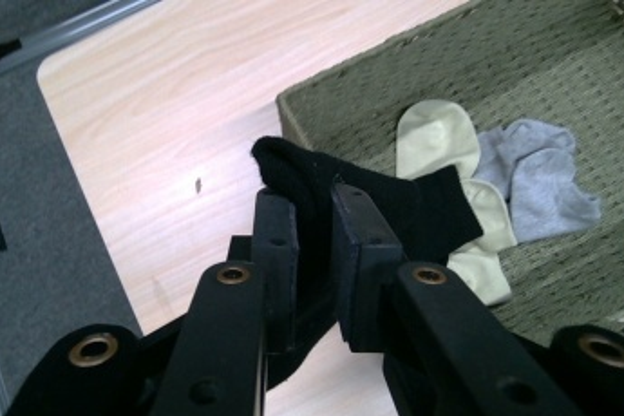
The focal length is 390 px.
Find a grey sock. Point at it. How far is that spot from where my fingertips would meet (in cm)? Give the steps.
Where the fingertips would meet: pixel (317, 224), depth: about 11.2 cm
Grey sock: pixel (554, 210), depth: about 35.2 cm
Forward = object depth - fingertip depth = 35.2 - 11.2 = 24.0 cm
Right of the fingertips: about 23.6 cm
Down from the fingertips: about -0.8 cm
Distance = sqrt(forward^2 + right^2 + down^2) = sqrt(24.0^2 + 23.6^2 + (-0.8)^2) = 33.7 cm
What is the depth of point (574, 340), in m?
0.062
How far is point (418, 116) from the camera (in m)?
0.390
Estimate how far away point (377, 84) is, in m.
0.343
